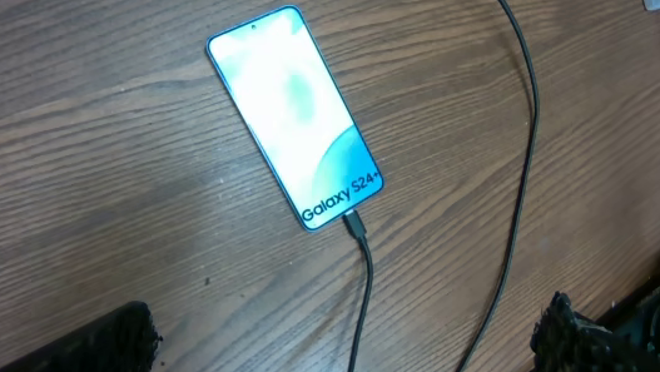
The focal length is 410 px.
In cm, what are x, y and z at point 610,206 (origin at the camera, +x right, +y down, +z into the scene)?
(30.4, 2.2, 42.2)

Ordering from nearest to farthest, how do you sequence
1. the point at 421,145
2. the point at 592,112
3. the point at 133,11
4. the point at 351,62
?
the point at 133,11, the point at 351,62, the point at 421,145, the point at 592,112

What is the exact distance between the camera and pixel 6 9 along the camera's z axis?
0.26 m

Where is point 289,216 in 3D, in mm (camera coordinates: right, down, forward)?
(-30, 23, 312)

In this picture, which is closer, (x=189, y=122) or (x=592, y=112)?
(x=189, y=122)

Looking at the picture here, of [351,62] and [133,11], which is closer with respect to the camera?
[133,11]

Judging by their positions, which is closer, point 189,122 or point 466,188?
point 189,122

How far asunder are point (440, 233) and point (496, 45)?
7.20 inches

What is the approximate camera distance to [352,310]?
32.9cm

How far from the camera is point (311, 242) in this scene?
0.32 m

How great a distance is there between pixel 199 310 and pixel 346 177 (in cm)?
14.3

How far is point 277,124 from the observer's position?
11.83 inches

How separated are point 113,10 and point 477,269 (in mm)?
351

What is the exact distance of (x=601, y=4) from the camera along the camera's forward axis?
41.1 cm

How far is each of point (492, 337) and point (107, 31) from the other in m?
0.40

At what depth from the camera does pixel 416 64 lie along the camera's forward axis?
1.125 feet

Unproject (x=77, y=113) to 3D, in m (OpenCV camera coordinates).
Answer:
(-0.161, -0.047, 0.267)

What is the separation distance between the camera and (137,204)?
279 millimetres

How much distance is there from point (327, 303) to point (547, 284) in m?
0.23

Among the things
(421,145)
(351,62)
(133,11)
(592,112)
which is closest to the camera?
(133,11)

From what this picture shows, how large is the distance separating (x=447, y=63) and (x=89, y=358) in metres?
0.34

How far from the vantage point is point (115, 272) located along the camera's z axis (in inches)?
10.89

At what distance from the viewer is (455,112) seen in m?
0.36
